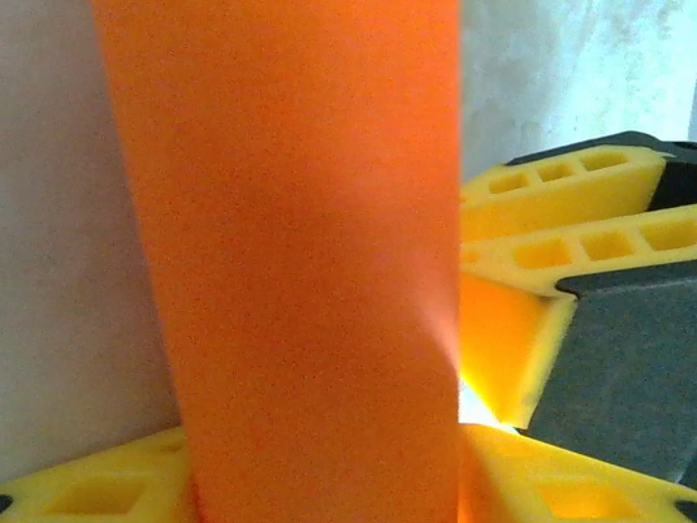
The camera is separated from the sheet at (291, 204) by 5.7 centimetres.
The depth at point (79, 311) is 7.3 centimetres.
In terms of distance to the camera, between point (520, 471) and point (657, 69) the larger belongs to point (657, 69).
From the viewpoint of this photo, point (536, 207) is 12.7 centimetres away.
The depth of point (276, 505) is 6.9 centimetres.
